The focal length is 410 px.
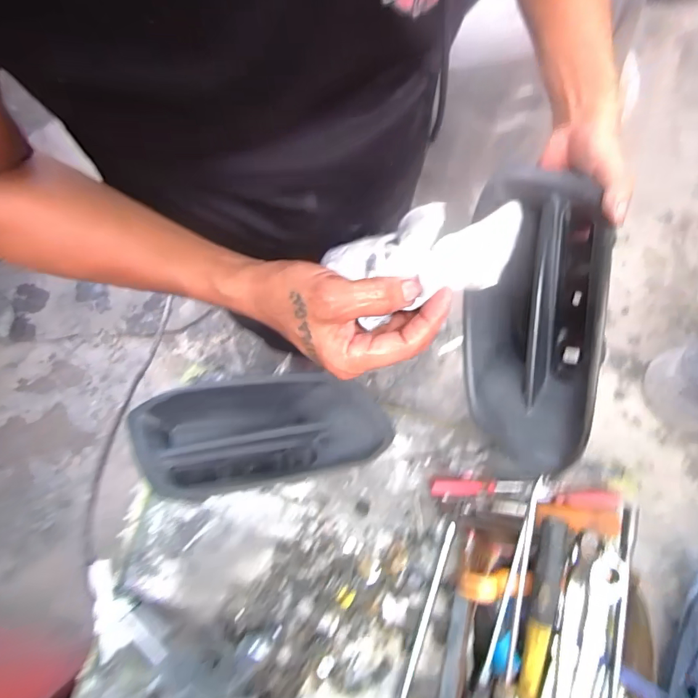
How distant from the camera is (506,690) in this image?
1.323ft

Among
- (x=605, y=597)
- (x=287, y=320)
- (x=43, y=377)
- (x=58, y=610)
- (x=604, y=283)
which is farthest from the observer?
(x=43, y=377)

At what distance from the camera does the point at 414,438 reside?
0.55 m

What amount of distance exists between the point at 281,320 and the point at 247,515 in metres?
0.34

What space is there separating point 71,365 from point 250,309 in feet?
4.27

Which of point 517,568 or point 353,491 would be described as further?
point 353,491

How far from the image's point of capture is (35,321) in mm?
1284

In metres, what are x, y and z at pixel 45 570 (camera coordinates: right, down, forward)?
(-0.836, 0.611, 1.144)

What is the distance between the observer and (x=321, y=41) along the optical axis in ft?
0.73

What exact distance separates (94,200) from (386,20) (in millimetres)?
238

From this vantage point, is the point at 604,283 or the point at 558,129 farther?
the point at 558,129

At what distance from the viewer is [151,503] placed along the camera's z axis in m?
0.50

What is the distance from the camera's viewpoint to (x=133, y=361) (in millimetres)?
1279

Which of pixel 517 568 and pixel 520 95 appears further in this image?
pixel 520 95

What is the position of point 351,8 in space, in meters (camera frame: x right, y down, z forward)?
(0.001, -0.171, 0.208)

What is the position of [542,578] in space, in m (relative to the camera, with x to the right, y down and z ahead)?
(0.192, 0.227, 0.411)

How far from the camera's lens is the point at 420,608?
50.2cm

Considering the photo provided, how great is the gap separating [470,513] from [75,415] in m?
1.24

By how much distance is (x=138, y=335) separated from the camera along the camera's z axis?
132.0 cm

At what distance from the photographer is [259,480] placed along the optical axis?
48.5 centimetres

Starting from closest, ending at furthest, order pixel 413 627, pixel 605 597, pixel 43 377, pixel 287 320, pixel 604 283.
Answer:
pixel 287 320 < pixel 604 283 < pixel 605 597 < pixel 413 627 < pixel 43 377

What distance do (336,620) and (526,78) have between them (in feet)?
4.18

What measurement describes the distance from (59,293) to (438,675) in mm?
1423
